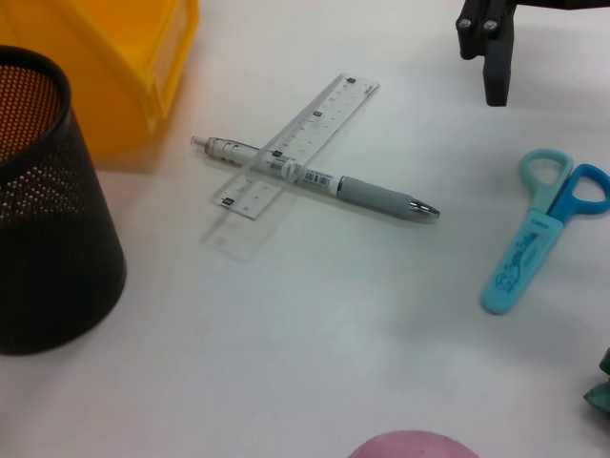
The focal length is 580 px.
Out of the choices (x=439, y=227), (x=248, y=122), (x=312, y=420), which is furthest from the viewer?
(x=248, y=122)

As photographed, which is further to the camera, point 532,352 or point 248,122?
point 248,122

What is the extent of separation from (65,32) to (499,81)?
0.649 feet

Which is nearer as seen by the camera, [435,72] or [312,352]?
[312,352]

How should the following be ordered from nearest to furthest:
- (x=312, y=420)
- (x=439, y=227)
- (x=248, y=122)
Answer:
(x=312, y=420) < (x=439, y=227) < (x=248, y=122)

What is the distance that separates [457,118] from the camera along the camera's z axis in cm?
37.3

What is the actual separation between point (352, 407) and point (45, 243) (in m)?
0.14

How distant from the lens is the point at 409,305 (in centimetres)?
27.9

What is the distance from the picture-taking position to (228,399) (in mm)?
247

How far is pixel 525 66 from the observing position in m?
0.41

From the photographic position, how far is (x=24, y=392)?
0.25 meters

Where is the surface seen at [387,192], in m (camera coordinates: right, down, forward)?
(0.048, -0.021, 0.314)

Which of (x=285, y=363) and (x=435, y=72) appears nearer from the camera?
(x=285, y=363)

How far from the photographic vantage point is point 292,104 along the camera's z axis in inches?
15.00

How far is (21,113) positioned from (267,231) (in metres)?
0.13

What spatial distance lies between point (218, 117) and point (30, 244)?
0.18 meters

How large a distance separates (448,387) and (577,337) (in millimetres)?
69

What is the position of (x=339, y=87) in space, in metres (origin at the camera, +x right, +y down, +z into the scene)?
(0.028, -0.097, 0.391)

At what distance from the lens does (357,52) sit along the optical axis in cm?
42.2

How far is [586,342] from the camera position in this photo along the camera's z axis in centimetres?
26.8

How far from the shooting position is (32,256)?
22.3 cm

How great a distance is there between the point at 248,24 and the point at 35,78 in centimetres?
23.8

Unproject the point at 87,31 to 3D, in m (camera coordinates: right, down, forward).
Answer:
(-0.096, -0.091, 0.267)
